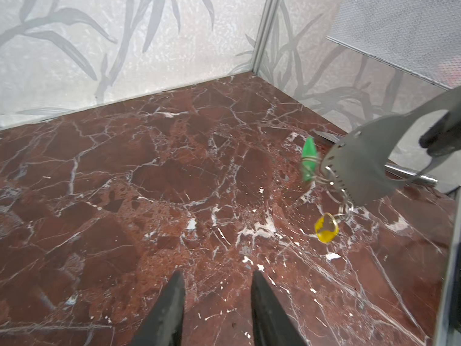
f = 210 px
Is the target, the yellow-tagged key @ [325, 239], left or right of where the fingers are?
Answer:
right
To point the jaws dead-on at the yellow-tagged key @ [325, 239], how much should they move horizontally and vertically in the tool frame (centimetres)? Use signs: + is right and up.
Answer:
[18.8, -17.6]
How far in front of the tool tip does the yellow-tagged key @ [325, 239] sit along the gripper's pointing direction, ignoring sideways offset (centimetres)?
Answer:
19.9
